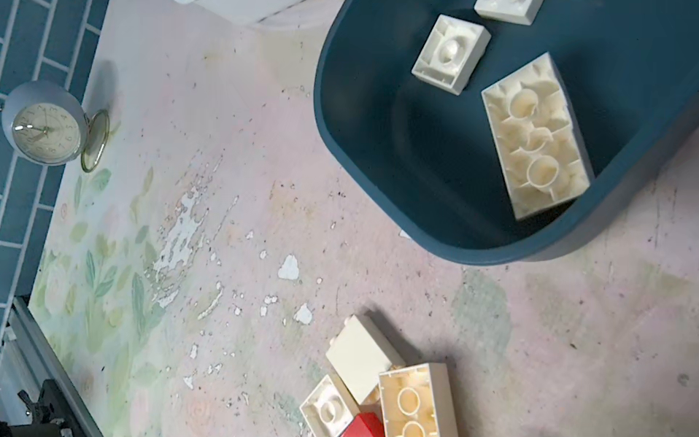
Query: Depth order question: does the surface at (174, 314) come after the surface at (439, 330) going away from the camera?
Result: Yep
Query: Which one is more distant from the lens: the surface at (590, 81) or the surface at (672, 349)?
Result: The surface at (590, 81)
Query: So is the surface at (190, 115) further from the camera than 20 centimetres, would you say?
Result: Yep
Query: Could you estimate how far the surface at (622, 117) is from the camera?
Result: 23.8 centimetres
